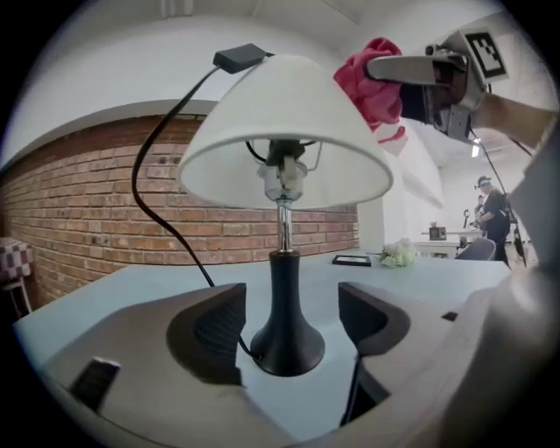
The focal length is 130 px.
Is it the case that the spot at pixel x=204, y=215 lies farther from the camera than the spot at pixel x=302, y=245?
Answer:
Nope
Is it the case that the spot at pixel x=169, y=246 lies farther from the camera than the spot at pixel x=330, y=257?
Answer:
Nope
Is it the case that the spot at pixel x=250, y=267 lies farther from the camera than the spot at pixel x=378, y=227?
Answer:
Nope
The spot at pixel x=336, y=240 — depth?
Answer:
That's 30.1in.
The spot at pixel x=204, y=215 and the spot at pixel x=169, y=246: distance?
Answer:
Approximately 7.6in.
